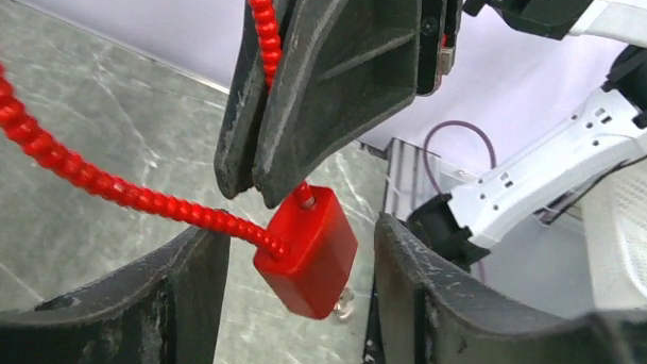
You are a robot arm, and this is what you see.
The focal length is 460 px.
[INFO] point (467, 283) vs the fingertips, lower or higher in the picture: lower
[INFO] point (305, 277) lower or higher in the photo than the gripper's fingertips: lower
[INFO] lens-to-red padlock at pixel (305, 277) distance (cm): 14
